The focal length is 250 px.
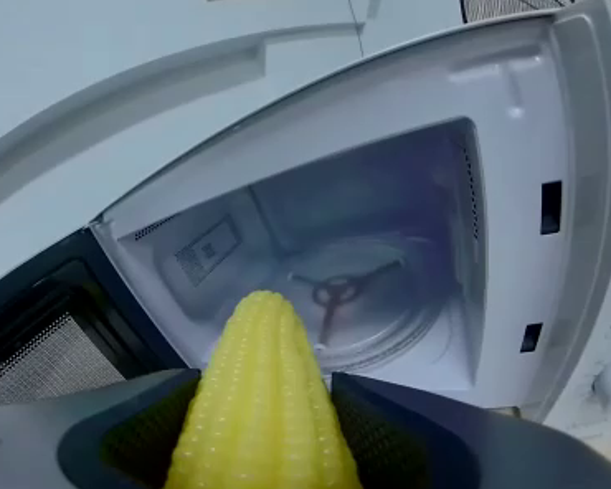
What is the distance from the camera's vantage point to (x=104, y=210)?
186 millimetres

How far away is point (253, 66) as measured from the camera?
1.016 metres

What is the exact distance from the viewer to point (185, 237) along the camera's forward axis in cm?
31.2

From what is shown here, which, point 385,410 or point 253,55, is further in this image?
point 253,55

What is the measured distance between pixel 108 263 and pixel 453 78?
29.1 cm

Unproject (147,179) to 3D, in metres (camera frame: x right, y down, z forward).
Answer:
(-0.107, -0.046, 0.149)

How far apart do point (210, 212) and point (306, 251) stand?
175 mm

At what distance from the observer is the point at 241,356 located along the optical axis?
0.288 feet

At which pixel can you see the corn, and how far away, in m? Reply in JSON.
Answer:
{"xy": [256, 470], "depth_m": 0.052}

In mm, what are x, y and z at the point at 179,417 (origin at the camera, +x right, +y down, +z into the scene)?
(-41, 58, 66)

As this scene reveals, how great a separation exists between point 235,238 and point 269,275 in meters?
0.086

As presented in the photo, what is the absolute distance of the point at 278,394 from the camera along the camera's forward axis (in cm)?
7.5

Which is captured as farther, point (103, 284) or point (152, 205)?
point (103, 284)

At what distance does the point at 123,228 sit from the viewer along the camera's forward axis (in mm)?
192

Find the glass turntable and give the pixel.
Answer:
(357, 296)

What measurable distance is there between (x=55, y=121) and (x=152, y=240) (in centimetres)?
98.2

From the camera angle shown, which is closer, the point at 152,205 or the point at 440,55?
the point at 440,55

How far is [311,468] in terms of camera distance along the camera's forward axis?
0.055m

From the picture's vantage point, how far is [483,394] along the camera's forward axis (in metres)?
0.148
